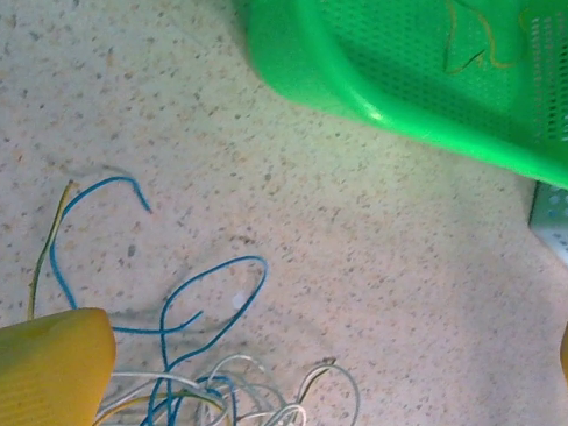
Q1. To slide the green basket @ (530, 91) away from the centre of the photo, which side of it should I push, left or right?
A1. left

Q2. Laying a cloth over one half of the frame, left or right, which half leaves the part of the green basket @ (530, 91) covered?
A2. right

